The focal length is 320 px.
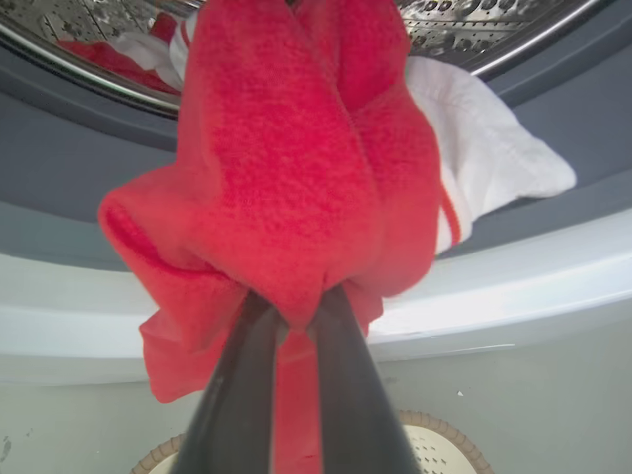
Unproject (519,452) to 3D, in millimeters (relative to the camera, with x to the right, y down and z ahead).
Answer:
(255, 271, 410)

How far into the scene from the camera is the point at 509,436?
0.419m

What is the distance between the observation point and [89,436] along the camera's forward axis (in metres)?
0.350

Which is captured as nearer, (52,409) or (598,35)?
(598,35)

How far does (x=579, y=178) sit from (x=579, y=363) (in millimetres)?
492

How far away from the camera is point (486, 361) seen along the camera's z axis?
46.0 cm

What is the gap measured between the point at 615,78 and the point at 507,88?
4.5cm

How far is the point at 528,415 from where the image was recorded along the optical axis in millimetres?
432

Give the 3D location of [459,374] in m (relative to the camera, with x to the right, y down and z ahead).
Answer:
(0.195, 0.188, 0.448)

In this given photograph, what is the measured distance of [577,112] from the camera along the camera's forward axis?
5.41 inches

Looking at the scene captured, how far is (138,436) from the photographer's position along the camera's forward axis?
36.1cm

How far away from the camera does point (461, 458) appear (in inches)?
10.89

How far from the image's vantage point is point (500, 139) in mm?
126

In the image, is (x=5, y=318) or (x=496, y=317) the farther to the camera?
(x=496, y=317)

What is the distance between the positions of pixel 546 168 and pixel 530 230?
0.025 metres

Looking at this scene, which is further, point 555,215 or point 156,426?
point 156,426
